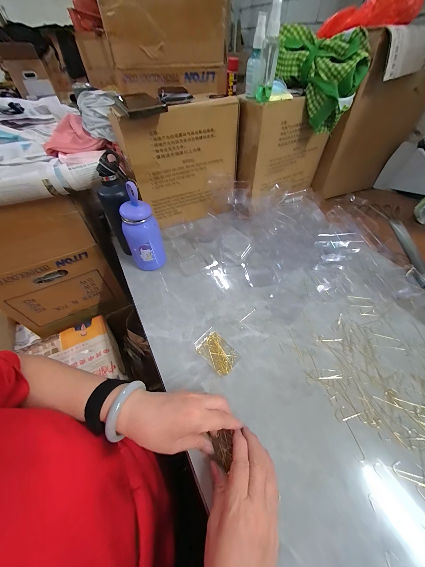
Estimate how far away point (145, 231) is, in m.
0.409
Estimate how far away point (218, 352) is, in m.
0.352
